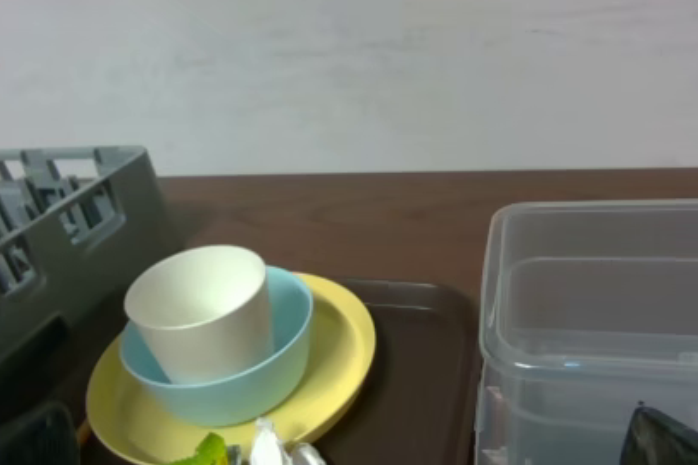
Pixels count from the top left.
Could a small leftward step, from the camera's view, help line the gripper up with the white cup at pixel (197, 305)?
yes
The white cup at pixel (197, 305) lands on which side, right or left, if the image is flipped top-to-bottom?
left
